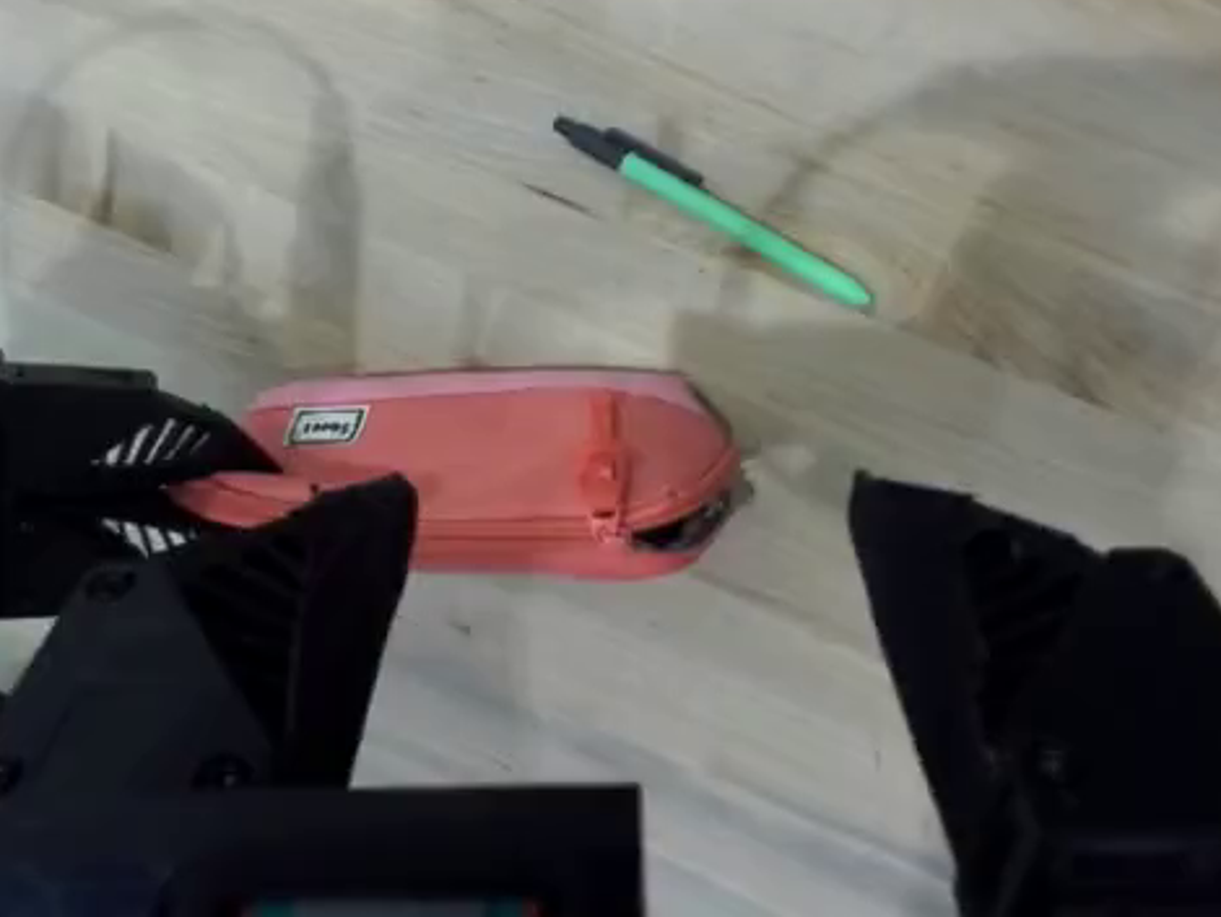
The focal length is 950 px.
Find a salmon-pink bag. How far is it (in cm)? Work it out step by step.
Position in the image: (572, 471)
Endpoints: (222, 474), (739, 474)
Size in the image = 739 − 222 = 517 px
True size ≈ 20.4 cm
Depth = focal length × true size / size in the image = 950 × 20.4 / 517 = 37.5 cm
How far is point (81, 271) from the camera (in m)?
0.469
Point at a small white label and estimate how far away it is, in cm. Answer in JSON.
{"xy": [323, 424], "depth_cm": 40.7}
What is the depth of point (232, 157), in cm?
43.4
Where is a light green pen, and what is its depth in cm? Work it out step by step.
Position in the image: (606, 146)
Endpoints: (562, 117), (872, 298)
Size in the image = √((872 − 562)² + (298 − 117)²) = 359 px
True size ≈ 14.5 cm
Depth = focal length × true size / size in the image = 950 × 14.5 / 359 = 38.4 cm
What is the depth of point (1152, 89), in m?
0.340
